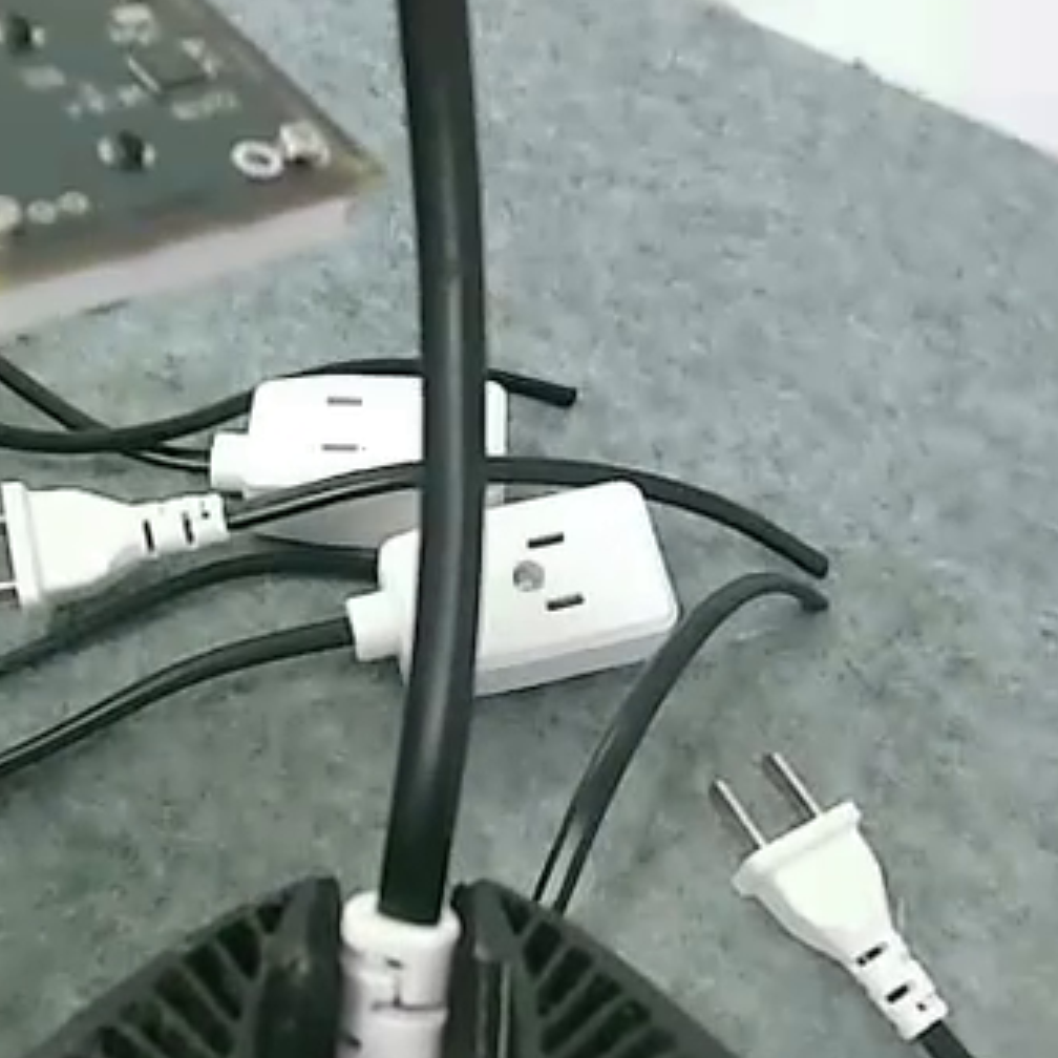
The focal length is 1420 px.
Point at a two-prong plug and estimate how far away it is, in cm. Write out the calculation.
Position in the image: (817, 876)
Edges: (796, 937), (874, 850)
Apparent size = sqrt((874 - 796)^2 + (937 - 850)^2) = 117 px
Physical size ≈ 2.0 cm
Depth = focal length * physical size / apparent size = 1420 * 2.0 / 117 = 24.3 cm
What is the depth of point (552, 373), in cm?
30.8
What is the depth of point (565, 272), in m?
0.33
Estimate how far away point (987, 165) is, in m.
0.38
